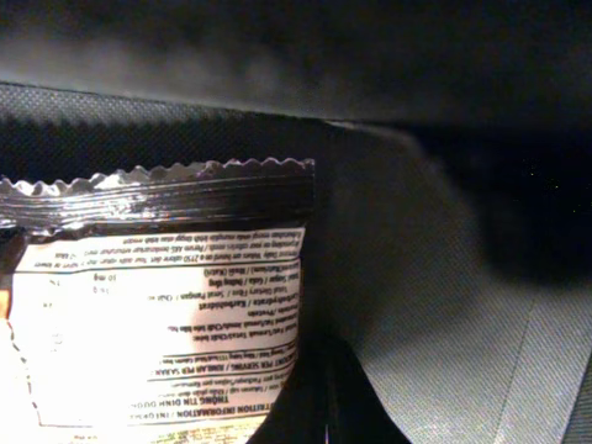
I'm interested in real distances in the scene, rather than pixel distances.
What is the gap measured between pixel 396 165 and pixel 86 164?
0.200ft

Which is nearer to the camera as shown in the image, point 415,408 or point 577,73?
point 577,73

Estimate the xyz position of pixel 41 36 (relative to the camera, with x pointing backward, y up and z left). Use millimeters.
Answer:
(-75, 34, 46)

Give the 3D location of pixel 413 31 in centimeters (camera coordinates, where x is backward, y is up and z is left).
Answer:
(-7.2, 3.5, -2.2)

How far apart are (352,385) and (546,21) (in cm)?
7.6

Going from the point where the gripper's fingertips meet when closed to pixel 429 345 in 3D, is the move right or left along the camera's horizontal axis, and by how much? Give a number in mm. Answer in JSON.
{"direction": "right", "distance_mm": 26}

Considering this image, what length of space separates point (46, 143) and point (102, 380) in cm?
4.8

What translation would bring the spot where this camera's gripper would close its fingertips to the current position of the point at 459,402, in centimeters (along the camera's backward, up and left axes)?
(-0.4, -1.1, -3.6)

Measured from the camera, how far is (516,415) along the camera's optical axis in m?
0.099

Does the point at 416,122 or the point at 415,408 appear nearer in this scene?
the point at 416,122

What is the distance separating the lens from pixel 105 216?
3.14 inches

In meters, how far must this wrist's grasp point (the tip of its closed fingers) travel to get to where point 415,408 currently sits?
0.028

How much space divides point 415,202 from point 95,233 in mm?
64

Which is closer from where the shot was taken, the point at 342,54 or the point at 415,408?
the point at 342,54

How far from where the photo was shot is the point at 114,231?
0.261 feet

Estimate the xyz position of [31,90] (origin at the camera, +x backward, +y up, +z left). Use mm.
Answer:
(-78, 25, 50)

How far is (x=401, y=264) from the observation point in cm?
8.6

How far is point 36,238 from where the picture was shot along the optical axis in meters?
0.080

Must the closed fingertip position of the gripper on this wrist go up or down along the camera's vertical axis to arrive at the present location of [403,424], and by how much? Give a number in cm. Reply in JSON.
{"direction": "down", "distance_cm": 1.8}

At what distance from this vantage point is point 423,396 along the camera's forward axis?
0.322ft

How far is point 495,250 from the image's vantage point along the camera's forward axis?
0.085 meters

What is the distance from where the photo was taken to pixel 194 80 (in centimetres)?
7.6

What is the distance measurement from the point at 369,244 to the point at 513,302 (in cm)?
3.7

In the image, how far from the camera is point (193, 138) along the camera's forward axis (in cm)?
7.9

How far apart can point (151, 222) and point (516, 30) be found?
78 millimetres
